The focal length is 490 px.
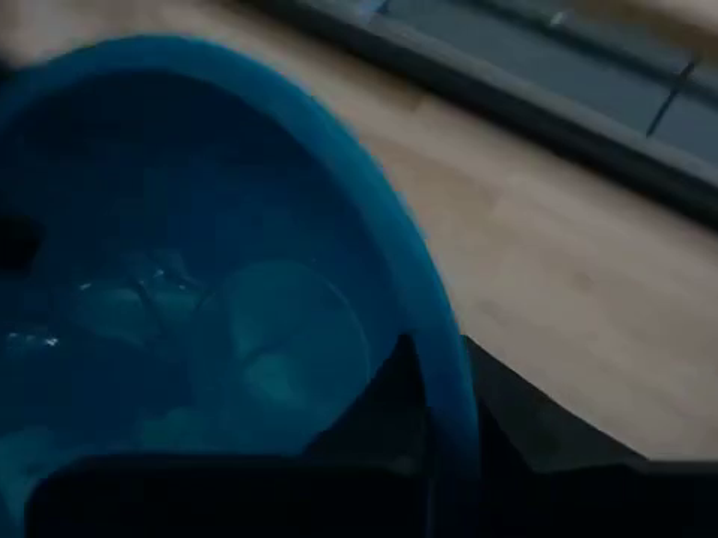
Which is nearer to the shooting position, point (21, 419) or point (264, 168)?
point (264, 168)

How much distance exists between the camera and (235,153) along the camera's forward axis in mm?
121

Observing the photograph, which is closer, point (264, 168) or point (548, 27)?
point (264, 168)

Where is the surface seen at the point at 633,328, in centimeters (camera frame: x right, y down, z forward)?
(14.3, 3.1, 24.5)

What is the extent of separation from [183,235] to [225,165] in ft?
0.084

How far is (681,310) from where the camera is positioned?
24.6 cm

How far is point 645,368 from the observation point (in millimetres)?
237

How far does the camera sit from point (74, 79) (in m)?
0.112

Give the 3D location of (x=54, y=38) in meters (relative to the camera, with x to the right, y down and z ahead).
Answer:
(-0.225, -0.171, 0.371)

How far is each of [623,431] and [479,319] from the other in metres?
0.087

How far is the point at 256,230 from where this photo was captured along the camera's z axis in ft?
0.428

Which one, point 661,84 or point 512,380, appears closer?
point 512,380

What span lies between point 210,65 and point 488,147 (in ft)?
0.759

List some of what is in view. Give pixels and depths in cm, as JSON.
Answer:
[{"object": "bowl", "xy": [446, 351], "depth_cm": 7.7}]

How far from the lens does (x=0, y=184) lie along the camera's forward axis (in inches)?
5.15

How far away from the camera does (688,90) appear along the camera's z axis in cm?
29.4

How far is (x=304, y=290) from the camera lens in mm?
129

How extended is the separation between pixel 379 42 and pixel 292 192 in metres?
0.241
